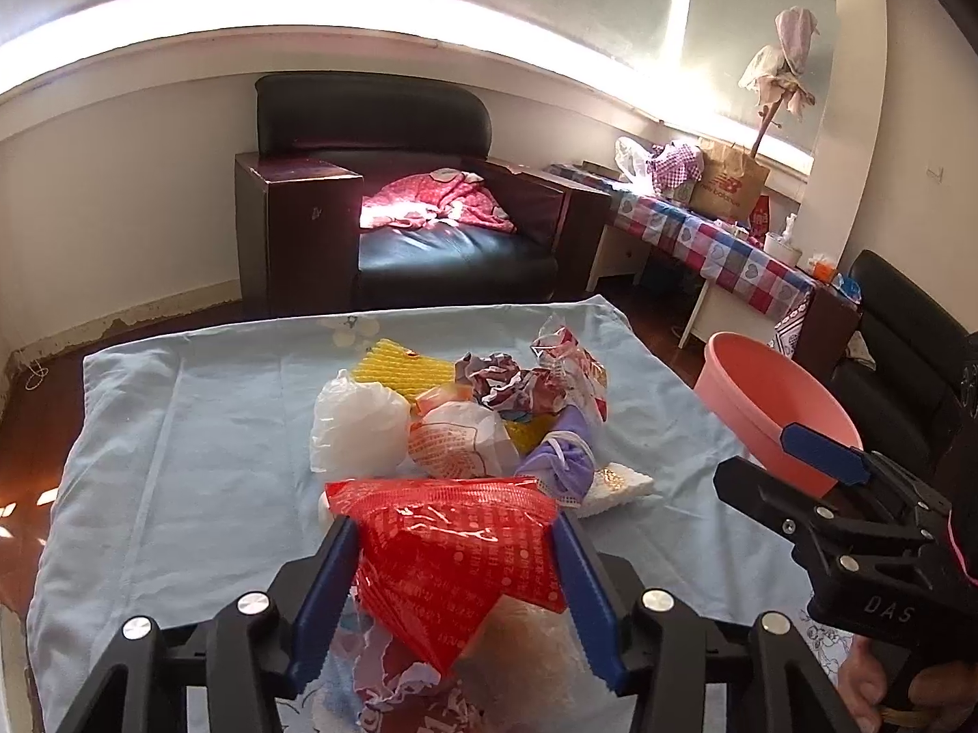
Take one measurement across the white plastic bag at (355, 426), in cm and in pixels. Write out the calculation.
Actual span ≈ 5.3 cm
Edges: (313, 422), (407, 431)
Span in the image = √((407 - 313)² + (431 - 422)²) = 94 px
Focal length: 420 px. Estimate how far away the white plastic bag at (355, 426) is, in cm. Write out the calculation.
Depth = focal length · actual span / span in the image = 420 · 5.3 / 94 = 23.7 cm
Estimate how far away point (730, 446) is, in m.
0.308
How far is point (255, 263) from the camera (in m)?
0.826
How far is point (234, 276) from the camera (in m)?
1.314
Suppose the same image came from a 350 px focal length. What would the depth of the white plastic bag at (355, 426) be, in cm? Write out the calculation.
Depth = focal length · actual span / span in the image = 350 · 5.3 / 94 = 19.7 cm
